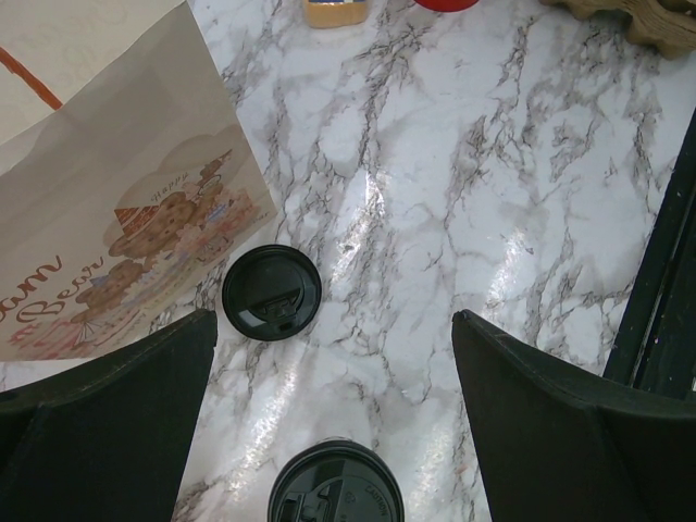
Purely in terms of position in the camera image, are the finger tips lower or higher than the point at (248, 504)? higher
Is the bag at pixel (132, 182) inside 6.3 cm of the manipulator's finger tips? no
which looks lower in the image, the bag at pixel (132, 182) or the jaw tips the jaw tips
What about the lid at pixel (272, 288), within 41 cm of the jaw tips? yes
